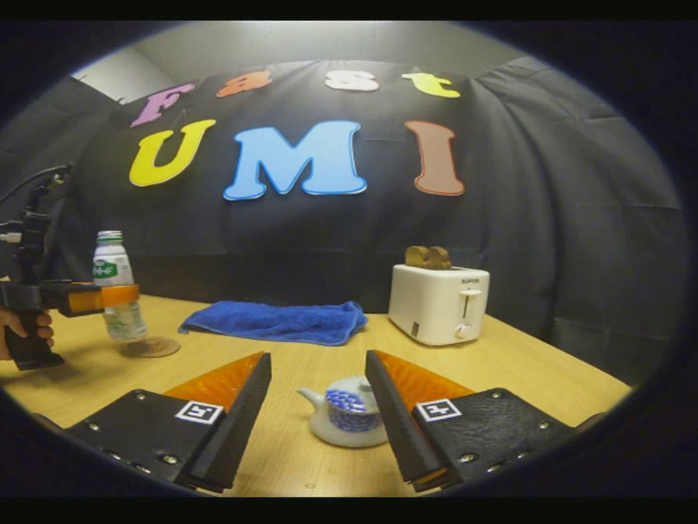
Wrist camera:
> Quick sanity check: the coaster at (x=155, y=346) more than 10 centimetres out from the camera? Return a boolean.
true
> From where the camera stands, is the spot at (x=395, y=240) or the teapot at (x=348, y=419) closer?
the teapot at (x=348, y=419)
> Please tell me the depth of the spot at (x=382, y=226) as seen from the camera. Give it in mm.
599 millimetres
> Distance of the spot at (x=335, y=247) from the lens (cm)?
59.9 centimetres
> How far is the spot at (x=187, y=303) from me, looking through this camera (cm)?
58.1 centimetres
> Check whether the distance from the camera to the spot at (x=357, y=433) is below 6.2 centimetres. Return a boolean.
false
